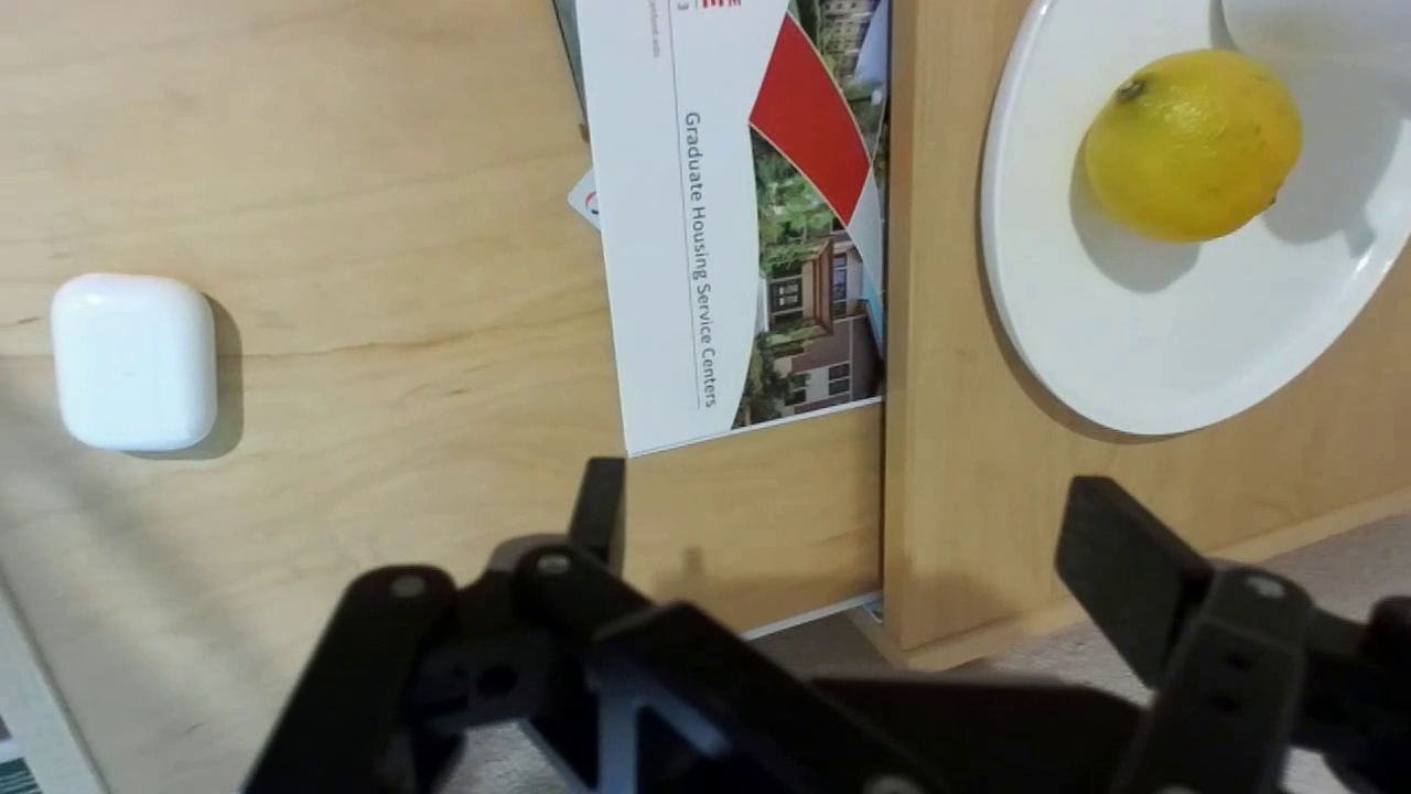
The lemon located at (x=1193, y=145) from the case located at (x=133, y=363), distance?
0.374 m
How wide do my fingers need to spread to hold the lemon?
0.070 m
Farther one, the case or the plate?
the plate
